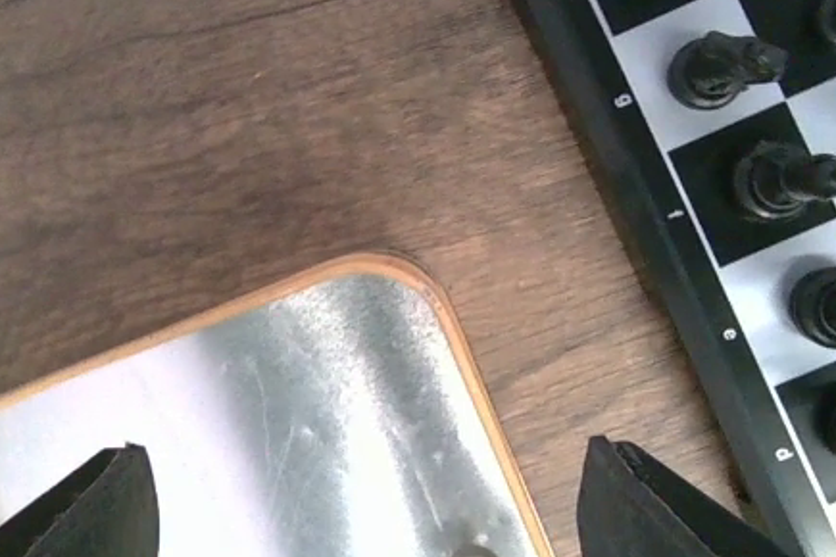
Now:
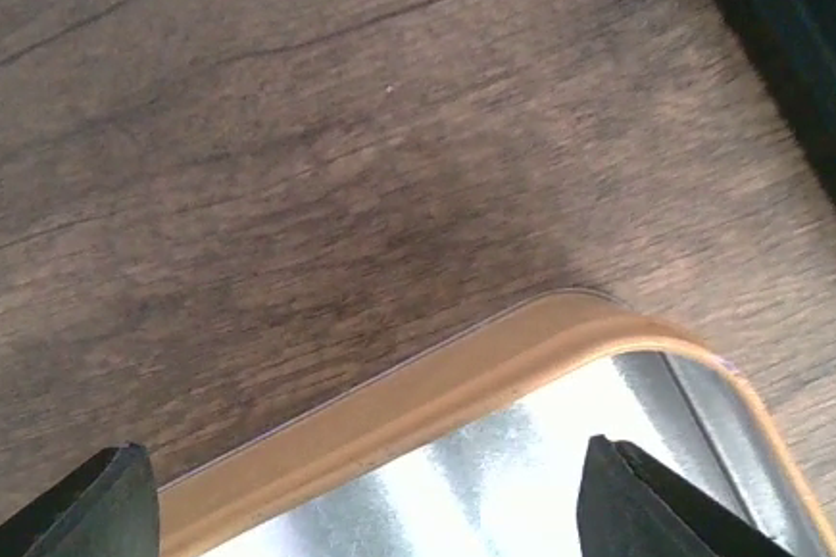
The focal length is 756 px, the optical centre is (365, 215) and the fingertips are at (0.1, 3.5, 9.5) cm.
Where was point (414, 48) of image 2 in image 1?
[281, 44]
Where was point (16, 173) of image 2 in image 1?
out of view
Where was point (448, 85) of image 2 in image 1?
[305, 76]
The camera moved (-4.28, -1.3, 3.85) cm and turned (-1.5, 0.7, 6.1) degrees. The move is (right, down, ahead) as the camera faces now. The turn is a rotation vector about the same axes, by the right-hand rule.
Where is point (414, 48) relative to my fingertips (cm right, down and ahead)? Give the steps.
Match in image 1: (281, 44)
Lens distortion: small
With the camera's turn undone = (281, 44) rotated by (1.5, -0.7, -6.1) degrees = (252, 33)
Disparity in x = 252 - 414 = -162 px
Pixels from centre = 252 - 365 = -113 px
Depth = (focal length × move right - pixels from centre × move ahead) / disparity = (756 × (-4.28) - (-113) × 3.85) / (-162) = (-3235.68 - (-435.05)) / (-162) = -2800.63 / (-162) = 17.3 cm
Right of the camera = (x - centre x) × depth / focal length = (414 - 365) × 17.3 / 756 = 1.1 cm
Down from the camera = (y - centre y) × depth / focal length = (48 - 215) × 17.3 / 756 = -3.8 cm
From the fingertips = (right, down, depth) - fingertips = (1.1, -3.8, 17.3) - (0.1, 3.5, 9.5) = (1.0, -7.3, 7.8) cm
If I closed now, would that point be between the fingertips? no
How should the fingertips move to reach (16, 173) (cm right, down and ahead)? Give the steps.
Match in image 1: out of view, so can't triangulate
Depth ≈ 18.1 cm
Right of the camera = (x - centre x) × depth / focal length = (16 - 365) × 18.1 / 756 = -8.4 cm
Down from the camera = (y - centre y) × depth / focal length = (173 - 215) × 18.1 / 756 = -1.0 cm
From the fingertips = (right, down, depth) - fingertips = (-8.4, -1.0, 18.1) - (0.1, 3.5, 9.5) = (-8.5, -4.5, 8.6) cm
If I closed now, would that point be between the fingertips? no
